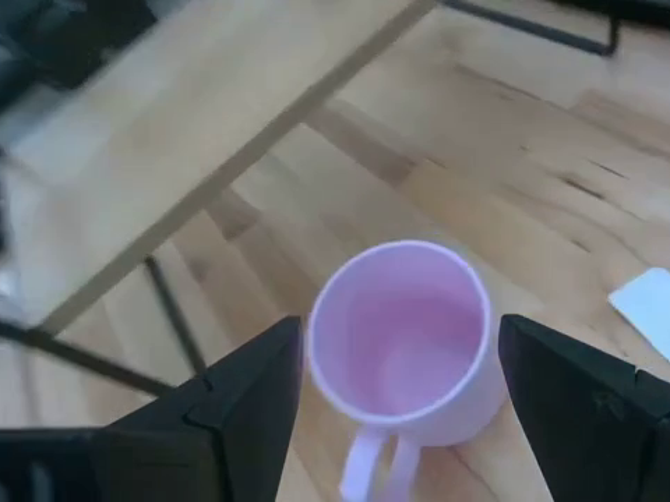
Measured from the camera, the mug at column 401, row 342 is 28 cm away.
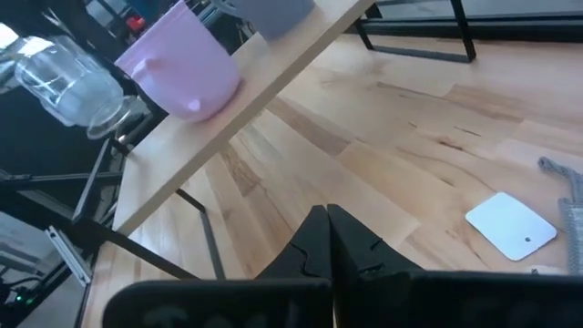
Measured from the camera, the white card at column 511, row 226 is 21 cm away.
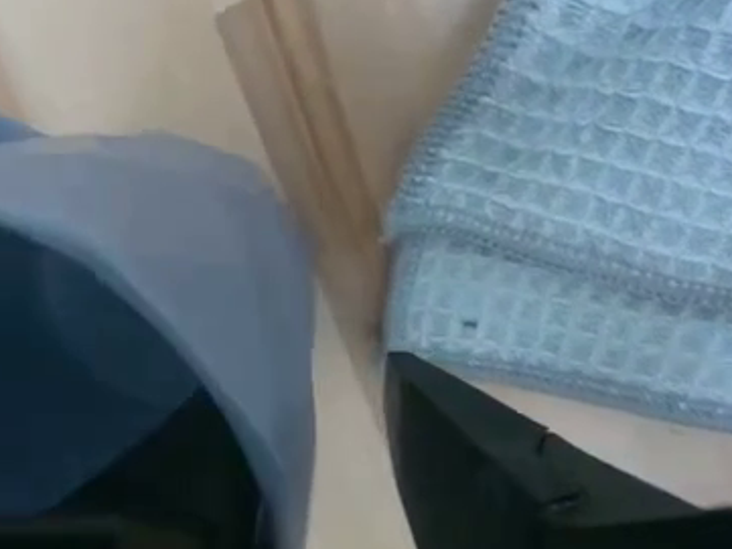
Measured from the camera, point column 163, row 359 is 14 cm away.
